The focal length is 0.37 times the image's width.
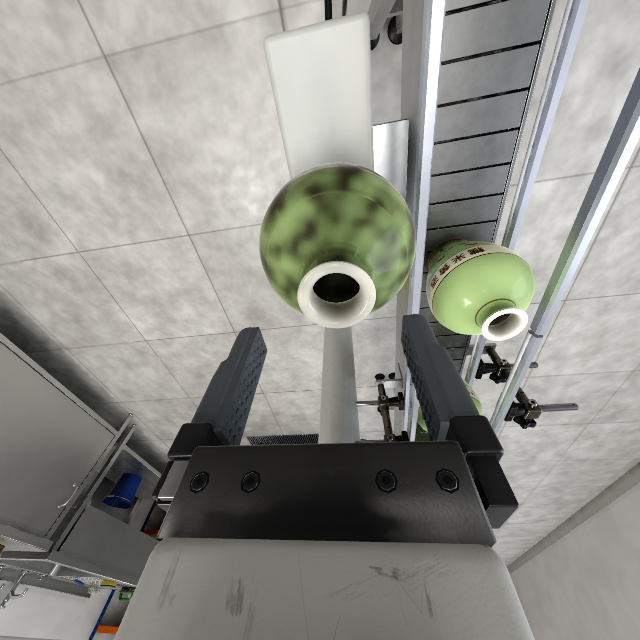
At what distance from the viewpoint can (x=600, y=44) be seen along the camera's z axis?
78.5 centimetres

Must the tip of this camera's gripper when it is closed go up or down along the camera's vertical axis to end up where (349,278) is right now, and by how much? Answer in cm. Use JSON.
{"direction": "up", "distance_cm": 5.1}

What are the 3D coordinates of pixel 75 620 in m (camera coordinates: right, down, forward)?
(-2.087, 2.565, 2.213)

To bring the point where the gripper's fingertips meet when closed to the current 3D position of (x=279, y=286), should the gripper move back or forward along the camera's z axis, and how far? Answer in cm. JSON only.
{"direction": "forward", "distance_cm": 6.8}

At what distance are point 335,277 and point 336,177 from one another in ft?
0.413

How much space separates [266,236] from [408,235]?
9.9 centimetres

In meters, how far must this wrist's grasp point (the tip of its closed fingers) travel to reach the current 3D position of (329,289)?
0.147

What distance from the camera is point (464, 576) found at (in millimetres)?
44

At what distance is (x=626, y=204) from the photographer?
104.6 centimetres

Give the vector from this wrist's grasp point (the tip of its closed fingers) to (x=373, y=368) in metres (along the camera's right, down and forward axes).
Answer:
(0.347, 0.313, 1.578)

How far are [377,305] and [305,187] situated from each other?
0.325ft

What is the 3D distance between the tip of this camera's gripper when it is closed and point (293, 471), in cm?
7.5

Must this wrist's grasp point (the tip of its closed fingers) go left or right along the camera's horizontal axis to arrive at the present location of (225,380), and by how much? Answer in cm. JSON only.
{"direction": "left", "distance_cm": 4.2}

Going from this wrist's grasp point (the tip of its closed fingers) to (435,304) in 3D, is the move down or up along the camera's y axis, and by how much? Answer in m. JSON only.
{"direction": "up", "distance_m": 0.028}

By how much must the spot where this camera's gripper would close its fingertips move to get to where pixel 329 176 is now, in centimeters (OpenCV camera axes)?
(0.1, -9.8, 3.4)

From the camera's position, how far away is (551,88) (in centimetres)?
27.4

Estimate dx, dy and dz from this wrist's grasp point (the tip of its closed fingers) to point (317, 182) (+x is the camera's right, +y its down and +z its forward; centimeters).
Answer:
(-0.7, -9.4, 3.4)

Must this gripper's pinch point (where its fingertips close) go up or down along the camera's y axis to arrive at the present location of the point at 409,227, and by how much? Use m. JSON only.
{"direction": "up", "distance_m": 0.070}

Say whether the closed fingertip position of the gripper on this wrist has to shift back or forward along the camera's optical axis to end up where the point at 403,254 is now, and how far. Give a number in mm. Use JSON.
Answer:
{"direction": "forward", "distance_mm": 50}

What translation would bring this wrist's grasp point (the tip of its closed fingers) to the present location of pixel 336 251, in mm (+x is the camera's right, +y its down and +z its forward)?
(5, -49, 30)
